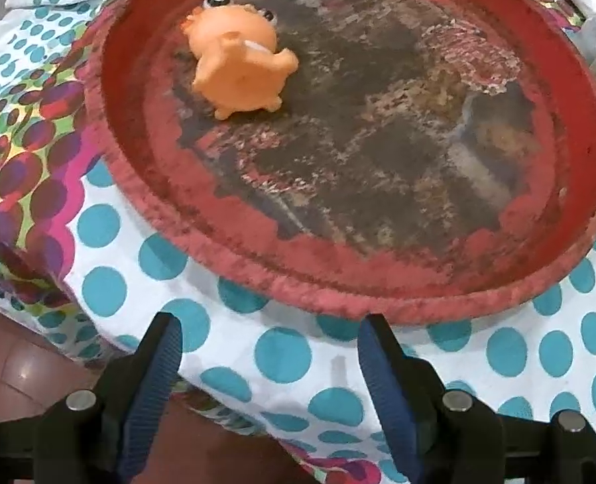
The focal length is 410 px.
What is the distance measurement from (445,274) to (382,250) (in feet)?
0.109

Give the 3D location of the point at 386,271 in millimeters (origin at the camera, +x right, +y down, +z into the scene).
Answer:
(41, 14, 186)

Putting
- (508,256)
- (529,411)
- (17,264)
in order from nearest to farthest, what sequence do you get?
(529,411) → (508,256) → (17,264)

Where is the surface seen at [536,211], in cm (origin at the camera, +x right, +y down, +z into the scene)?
(13.7, -1.5, 20.5)

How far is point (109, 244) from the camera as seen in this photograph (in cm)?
18.2

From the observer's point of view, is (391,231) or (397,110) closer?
(391,231)

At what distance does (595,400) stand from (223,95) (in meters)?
0.257

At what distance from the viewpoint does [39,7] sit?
461 millimetres

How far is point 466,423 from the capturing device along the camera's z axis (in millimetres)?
71

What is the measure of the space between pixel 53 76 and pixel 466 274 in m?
0.284

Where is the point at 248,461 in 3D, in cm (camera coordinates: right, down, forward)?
(-8.1, 39.8, 65.6)

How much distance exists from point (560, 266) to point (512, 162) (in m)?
0.088

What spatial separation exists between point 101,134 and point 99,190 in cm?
4.0

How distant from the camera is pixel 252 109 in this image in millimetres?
205

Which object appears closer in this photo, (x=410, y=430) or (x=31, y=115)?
(x=410, y=430)

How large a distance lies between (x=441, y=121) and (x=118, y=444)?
22.8 cm

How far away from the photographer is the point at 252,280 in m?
0.141

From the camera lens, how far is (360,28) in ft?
0.836

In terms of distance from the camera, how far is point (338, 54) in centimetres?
24.2

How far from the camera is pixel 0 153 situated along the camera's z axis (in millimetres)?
320

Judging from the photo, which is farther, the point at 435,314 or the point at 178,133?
the point at 178,133

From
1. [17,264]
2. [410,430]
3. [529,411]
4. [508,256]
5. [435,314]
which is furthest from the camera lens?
[17,264]

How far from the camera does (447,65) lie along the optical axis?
0.247 m
